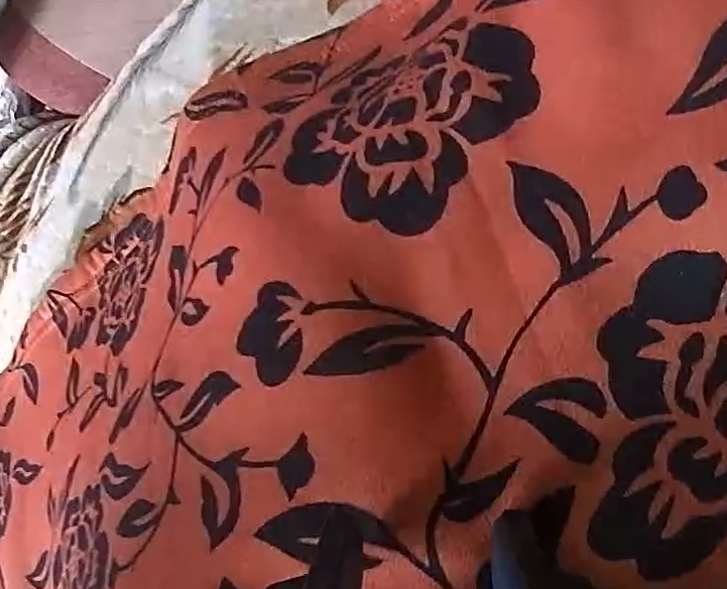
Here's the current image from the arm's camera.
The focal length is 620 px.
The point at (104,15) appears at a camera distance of 0.556 metres.
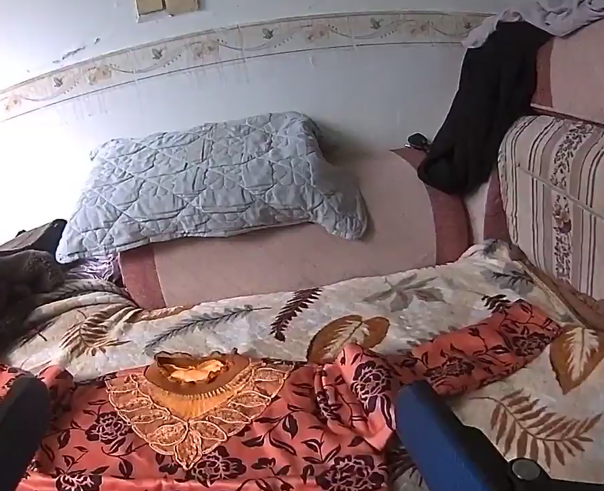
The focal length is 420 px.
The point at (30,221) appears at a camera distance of 1.085 metres.
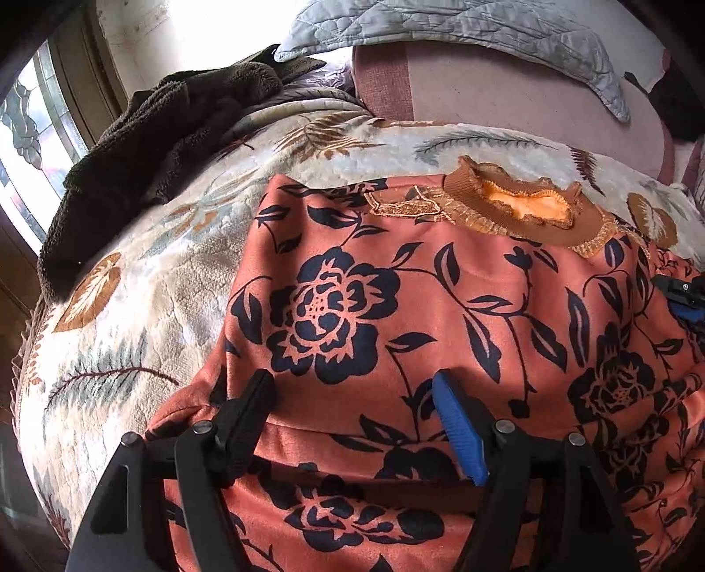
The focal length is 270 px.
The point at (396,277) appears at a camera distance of 0.143 metres.
